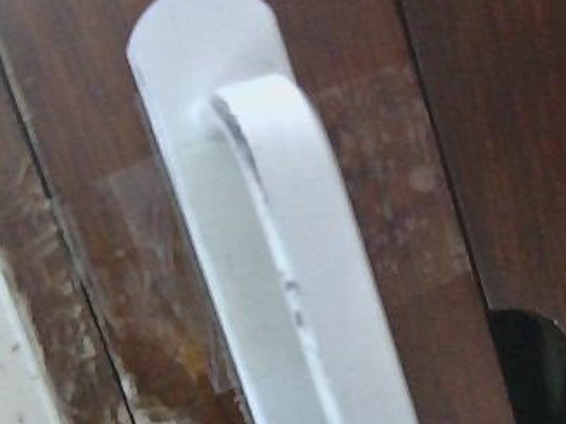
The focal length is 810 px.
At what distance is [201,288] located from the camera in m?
0.165

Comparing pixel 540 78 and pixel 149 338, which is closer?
pixel 149 338

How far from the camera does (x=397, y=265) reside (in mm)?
178

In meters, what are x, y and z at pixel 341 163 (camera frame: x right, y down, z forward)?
(0.013, -0.010, 0.175)

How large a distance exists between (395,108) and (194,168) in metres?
0.047

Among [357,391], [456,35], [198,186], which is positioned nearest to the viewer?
[357,391]

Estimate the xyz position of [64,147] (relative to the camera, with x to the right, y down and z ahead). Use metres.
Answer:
(-0.041, -0.012, 0.160)

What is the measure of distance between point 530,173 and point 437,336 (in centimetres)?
4.4

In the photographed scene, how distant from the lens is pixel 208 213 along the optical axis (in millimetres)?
159

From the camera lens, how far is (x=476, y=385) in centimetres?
18.2

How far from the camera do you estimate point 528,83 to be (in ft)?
0.606

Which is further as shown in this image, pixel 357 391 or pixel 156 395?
pixel 156 395

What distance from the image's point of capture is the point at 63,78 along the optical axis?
0.160m

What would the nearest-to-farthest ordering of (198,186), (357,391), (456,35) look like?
(357,391) → (198,186) → (456,35)

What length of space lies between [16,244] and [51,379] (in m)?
0.027

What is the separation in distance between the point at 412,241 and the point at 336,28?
48 millimetres

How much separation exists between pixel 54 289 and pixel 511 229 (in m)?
0.100

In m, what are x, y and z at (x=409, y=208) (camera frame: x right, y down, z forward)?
(0.028, -0.001, 0.178)

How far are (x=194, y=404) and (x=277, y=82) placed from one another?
6.7 cm

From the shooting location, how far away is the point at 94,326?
16.0cm

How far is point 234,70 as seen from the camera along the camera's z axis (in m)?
0.162

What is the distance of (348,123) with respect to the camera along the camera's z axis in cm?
17.5
